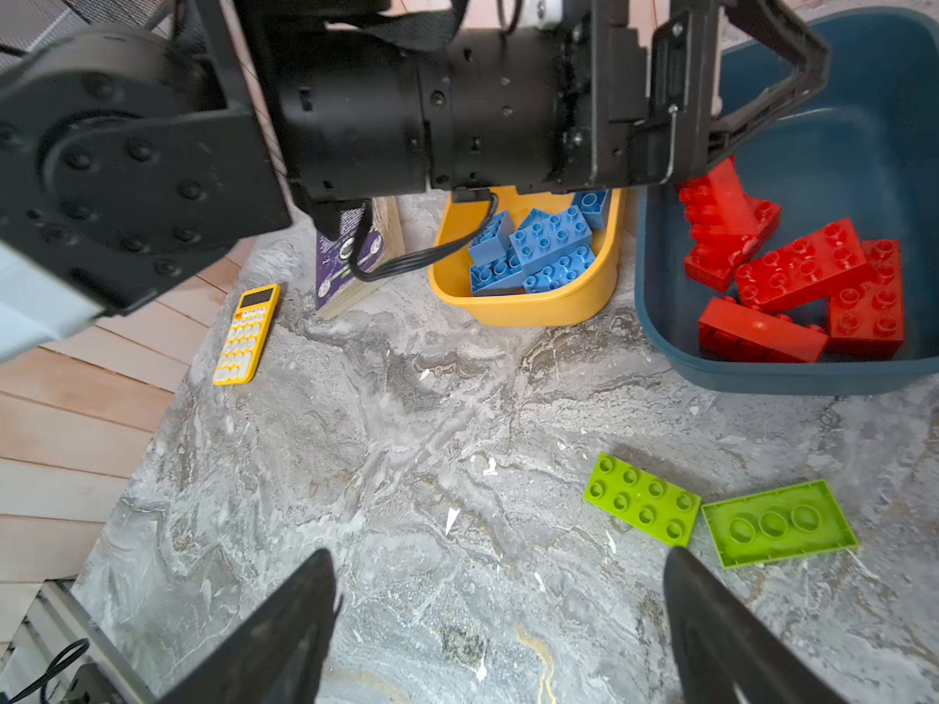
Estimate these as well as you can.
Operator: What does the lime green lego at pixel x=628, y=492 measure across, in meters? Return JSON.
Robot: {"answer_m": 0.031}
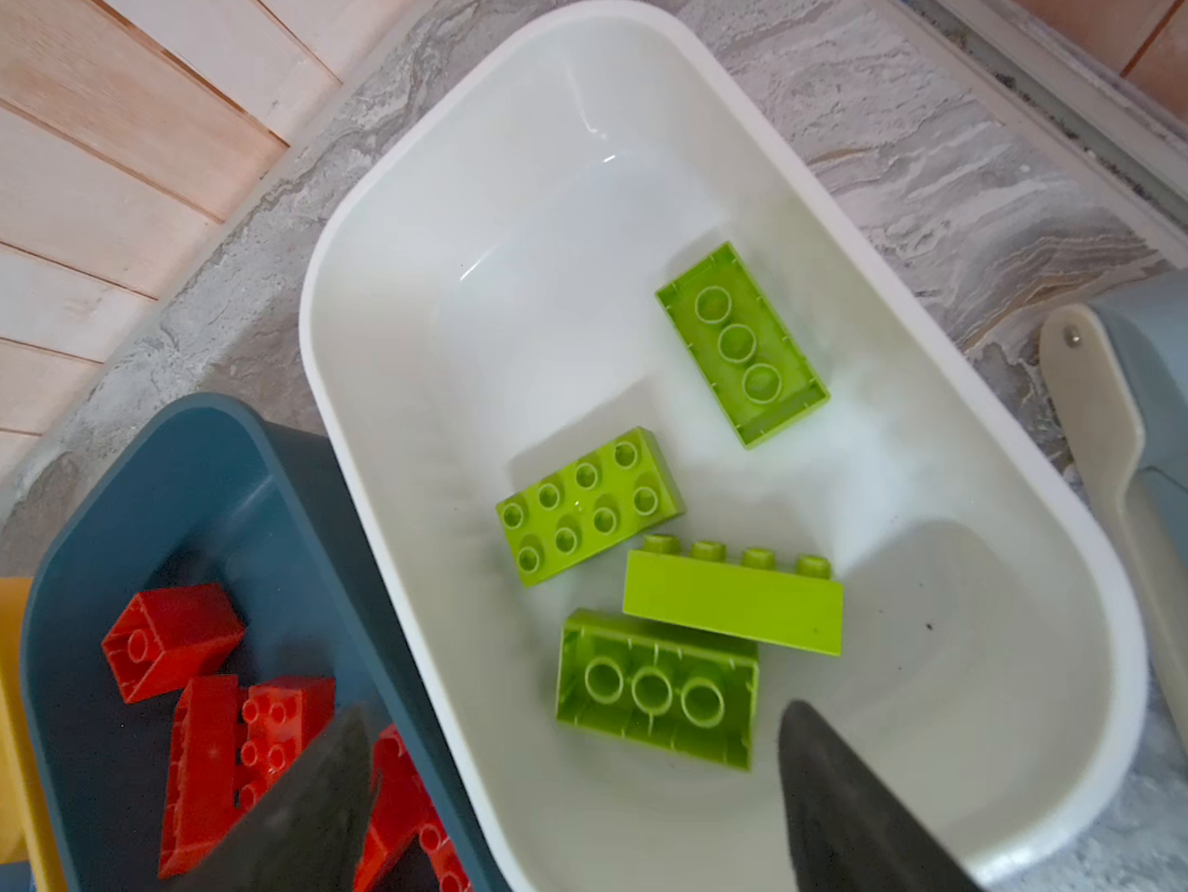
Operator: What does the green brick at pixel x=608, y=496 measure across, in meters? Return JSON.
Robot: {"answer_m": 0.031}
